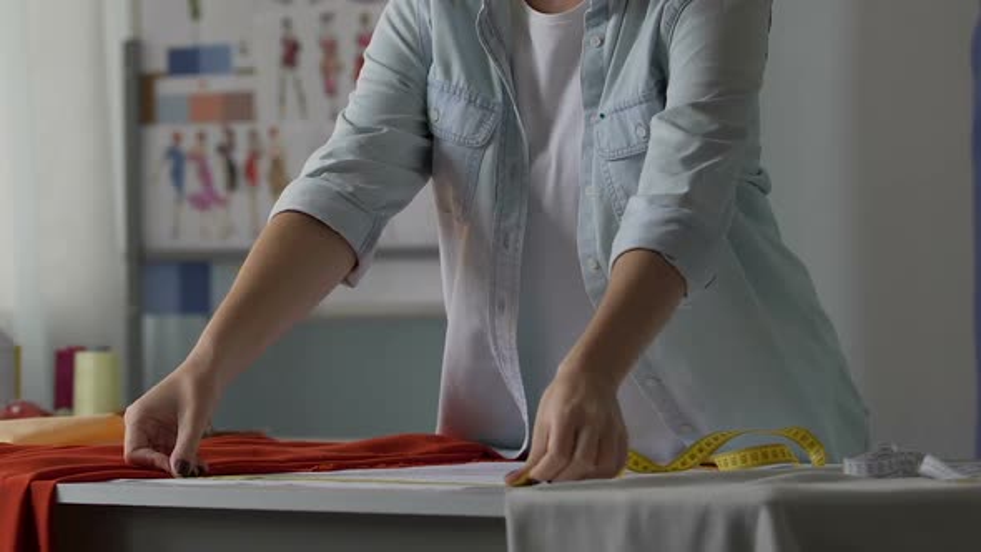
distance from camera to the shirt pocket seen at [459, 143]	2.62 m
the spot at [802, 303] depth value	2.64 m
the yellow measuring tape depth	2.21 m
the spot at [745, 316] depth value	2.56 m
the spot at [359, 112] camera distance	2.66 m
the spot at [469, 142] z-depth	2.61 m
